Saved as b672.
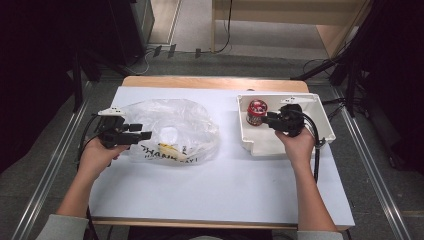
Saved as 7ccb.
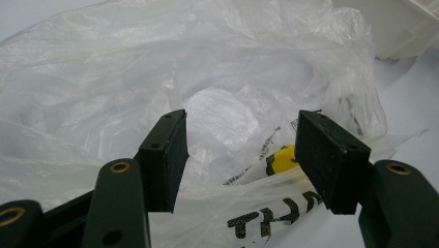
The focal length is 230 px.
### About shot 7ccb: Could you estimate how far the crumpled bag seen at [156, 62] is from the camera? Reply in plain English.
Around 8.2 inches.

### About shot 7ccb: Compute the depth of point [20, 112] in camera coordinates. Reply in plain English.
6.6 inches.

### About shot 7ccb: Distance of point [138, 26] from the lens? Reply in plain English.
It's 7.8 inches away.

